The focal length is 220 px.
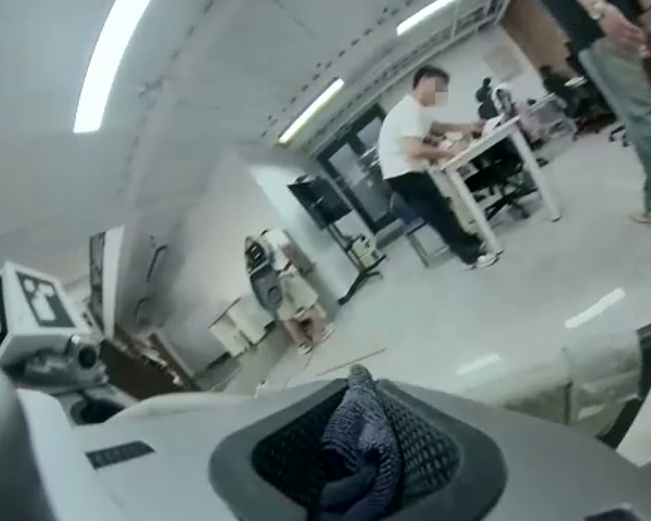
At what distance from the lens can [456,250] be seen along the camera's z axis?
142.6 centimetres

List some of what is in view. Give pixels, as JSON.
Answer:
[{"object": "bunched cloth", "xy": [352, 459]}]

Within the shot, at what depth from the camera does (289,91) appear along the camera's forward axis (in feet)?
9.463

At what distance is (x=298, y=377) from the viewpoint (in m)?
1.991

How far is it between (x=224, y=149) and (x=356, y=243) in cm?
249.3

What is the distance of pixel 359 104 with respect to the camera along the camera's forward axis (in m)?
3.861

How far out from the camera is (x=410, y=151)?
50.21 inches

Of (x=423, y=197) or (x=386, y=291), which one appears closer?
(x=423, y=197)

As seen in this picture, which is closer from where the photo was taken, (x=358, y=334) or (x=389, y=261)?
(x=358, y=334)

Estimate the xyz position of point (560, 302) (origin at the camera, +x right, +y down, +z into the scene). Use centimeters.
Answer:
(98.6, 17.4, 62.9)

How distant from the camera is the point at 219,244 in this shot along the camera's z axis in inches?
146.99

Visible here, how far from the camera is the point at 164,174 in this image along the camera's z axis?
2.694 meters

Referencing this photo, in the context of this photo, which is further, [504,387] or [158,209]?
[158,209]

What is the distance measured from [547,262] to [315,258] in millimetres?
2673

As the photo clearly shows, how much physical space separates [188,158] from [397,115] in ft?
9.219

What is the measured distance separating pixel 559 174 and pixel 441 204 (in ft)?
5.451

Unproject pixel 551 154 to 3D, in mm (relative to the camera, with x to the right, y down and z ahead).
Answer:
(3194, -1635, 2103)

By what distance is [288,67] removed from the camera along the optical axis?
2.405 m
